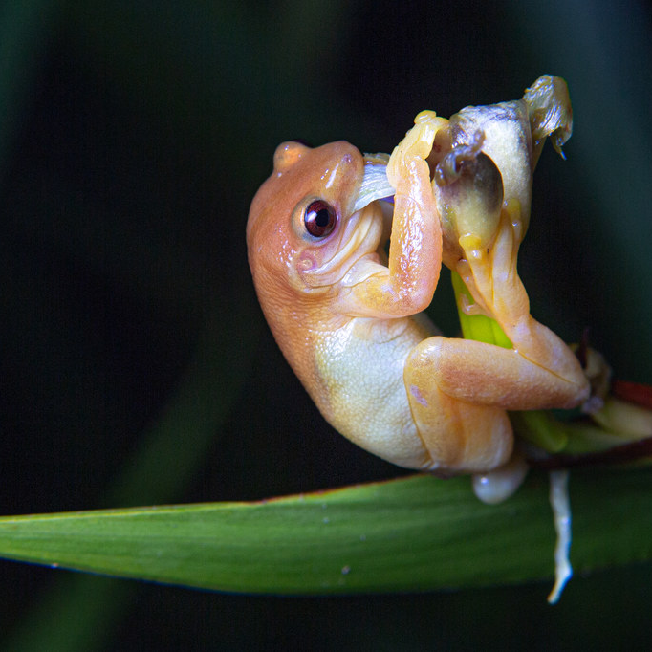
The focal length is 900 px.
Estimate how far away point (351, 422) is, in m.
0.058
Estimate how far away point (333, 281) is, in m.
0.059
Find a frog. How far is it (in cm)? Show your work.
Location: (387, 291)
Endpoints: (322, 147), (510, 493)
Size in pixels = √((510 - 322)² + (493 - 147)²) = 394 px
True size ≈ 2.5 cm
Depth = focal length × true size / size in pixels = 900 × 2.5 / 394 = 5.7 cm
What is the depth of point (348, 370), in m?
0.058
